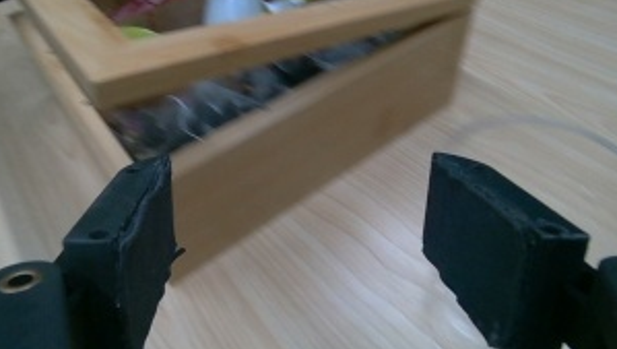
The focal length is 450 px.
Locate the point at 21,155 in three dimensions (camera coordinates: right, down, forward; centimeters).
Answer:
(-21.0, -1.3, 30.7)

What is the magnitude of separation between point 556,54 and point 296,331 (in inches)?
11.71

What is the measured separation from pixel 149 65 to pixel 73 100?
8.9 cm

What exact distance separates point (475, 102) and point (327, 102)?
147 millimetres

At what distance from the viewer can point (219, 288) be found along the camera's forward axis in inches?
9.35

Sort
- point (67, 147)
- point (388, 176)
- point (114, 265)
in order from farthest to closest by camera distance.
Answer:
point (67, 147) > point (388, 176) > point (114, 265)

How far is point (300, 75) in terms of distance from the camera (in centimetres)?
26.0

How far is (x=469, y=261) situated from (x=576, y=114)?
0.284 metres

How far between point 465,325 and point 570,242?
0.552 ft

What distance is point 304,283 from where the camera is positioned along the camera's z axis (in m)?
0.239

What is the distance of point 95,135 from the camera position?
21.1cm

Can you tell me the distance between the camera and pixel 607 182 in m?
0.280

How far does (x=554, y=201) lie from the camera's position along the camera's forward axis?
0.272 metres

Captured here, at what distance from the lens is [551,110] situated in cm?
32.4

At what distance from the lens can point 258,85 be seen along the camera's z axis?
260 millimetres

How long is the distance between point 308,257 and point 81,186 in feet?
0.523

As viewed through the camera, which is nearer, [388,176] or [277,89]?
[277,89]

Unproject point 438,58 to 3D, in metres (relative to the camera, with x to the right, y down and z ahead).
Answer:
(0.080, -0.072, 0.284)

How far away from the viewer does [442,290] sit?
0.237 metres

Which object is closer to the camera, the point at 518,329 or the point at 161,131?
the point at 518,329

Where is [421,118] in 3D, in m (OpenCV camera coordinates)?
(0.077, -0.039, 0.315)

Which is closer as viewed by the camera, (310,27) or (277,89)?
(310,27)

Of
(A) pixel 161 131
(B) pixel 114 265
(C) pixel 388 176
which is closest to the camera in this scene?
(B) pixel 114 265
